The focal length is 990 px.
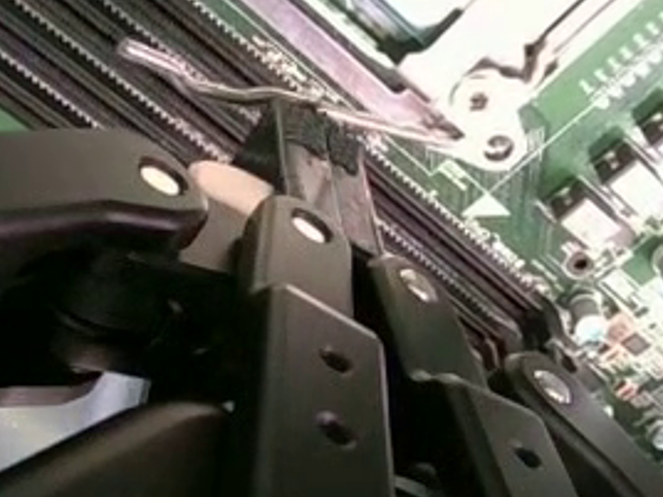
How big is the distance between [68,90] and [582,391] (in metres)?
0.10

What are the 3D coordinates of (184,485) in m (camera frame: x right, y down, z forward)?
(-0.013, 0.020, 0.083)

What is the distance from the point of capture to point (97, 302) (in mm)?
113

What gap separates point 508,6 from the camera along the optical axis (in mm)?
168

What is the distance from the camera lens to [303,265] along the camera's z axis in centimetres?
11.9

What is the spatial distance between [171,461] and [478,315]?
0.424 ft

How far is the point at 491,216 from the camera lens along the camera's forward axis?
0.20 metres

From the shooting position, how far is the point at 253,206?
138 millimetres

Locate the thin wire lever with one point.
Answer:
[152, 58]

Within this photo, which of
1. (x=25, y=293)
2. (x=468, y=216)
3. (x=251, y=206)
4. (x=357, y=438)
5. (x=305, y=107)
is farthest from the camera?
(x=468, y=216)

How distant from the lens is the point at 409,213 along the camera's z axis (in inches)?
7.60

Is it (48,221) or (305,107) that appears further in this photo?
(305,107)

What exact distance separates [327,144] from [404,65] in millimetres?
22

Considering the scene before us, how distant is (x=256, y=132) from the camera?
163mm

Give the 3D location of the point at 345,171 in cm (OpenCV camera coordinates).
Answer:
(0.2, -1.2, 15.8)

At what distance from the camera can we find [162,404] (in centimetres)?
9.3

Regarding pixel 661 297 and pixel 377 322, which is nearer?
pixel 377 322

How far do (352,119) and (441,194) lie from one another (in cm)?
2.5
